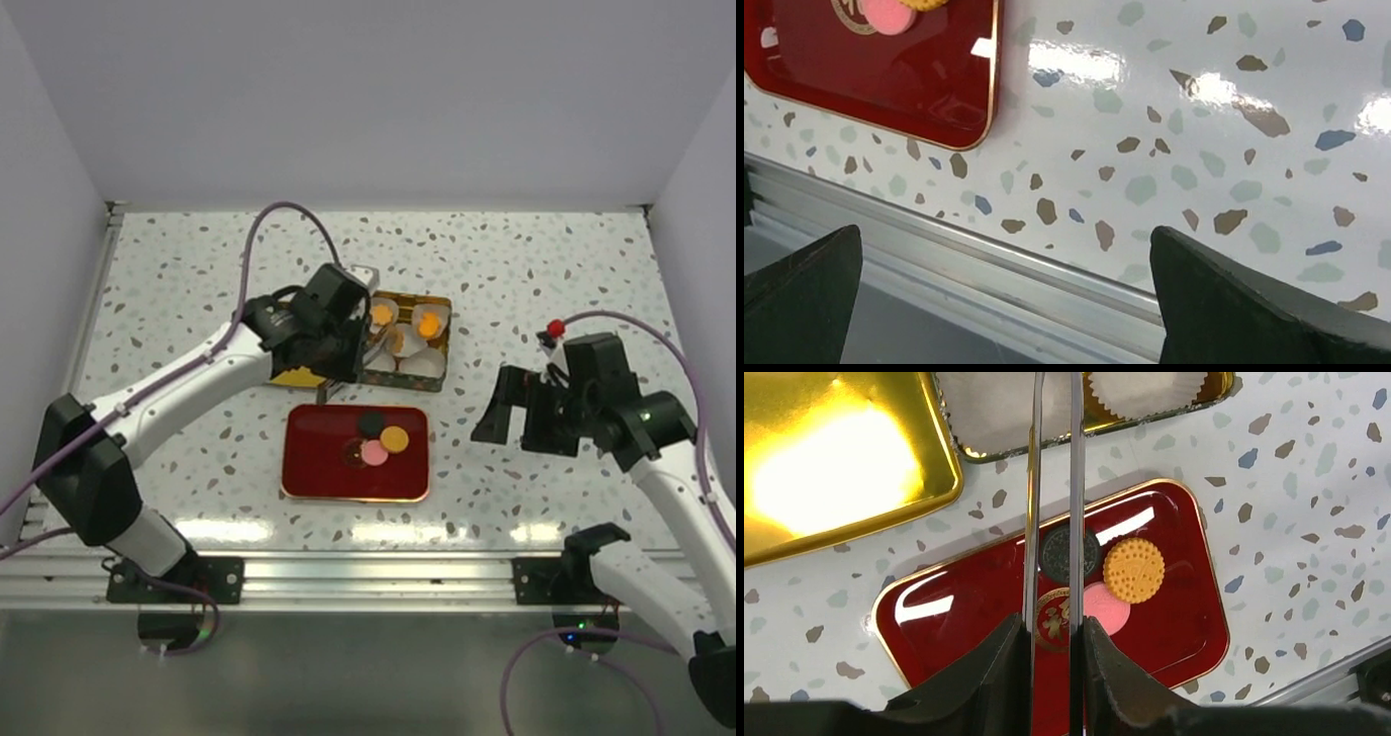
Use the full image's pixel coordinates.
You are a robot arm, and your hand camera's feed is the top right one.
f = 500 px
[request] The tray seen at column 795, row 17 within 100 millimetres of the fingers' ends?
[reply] No.
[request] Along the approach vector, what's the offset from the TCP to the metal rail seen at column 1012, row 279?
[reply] 9.5 centimetres.
